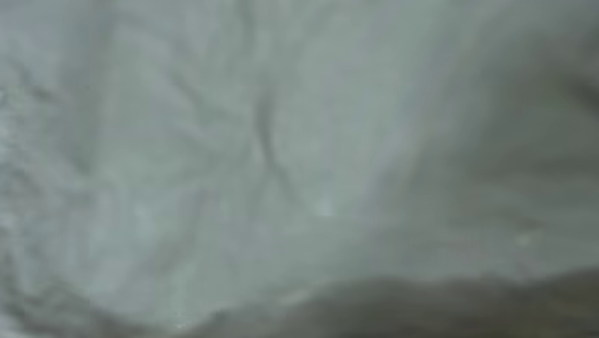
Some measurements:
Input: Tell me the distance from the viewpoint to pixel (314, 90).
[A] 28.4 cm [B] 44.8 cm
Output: A
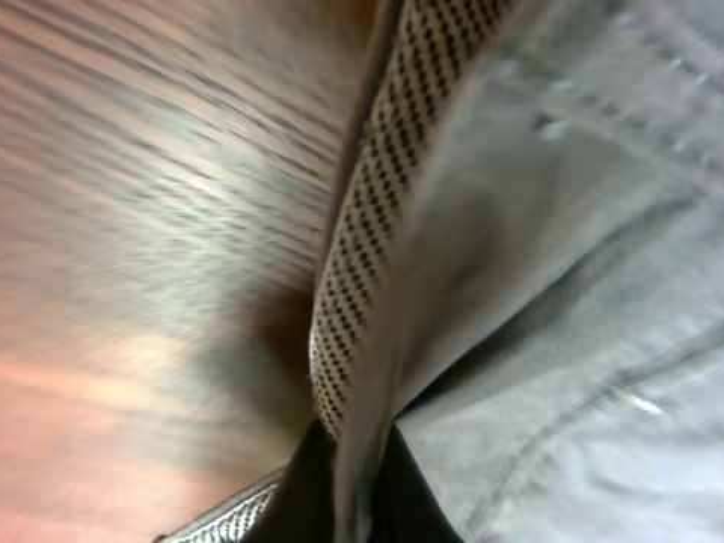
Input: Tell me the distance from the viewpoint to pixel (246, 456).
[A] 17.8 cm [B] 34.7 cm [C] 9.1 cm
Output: A
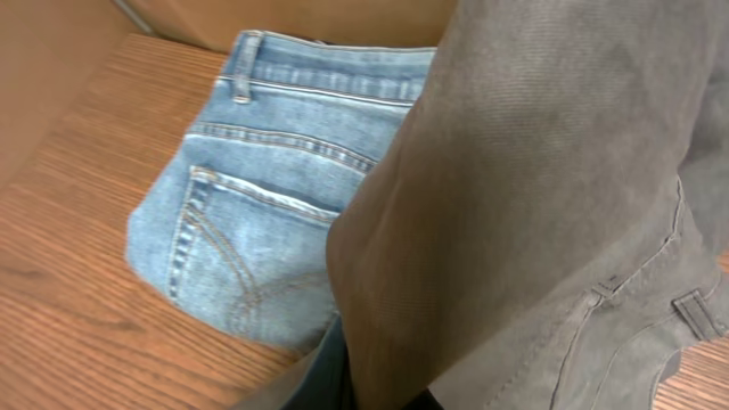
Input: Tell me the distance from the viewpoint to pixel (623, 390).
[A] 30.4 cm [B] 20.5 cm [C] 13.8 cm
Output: B
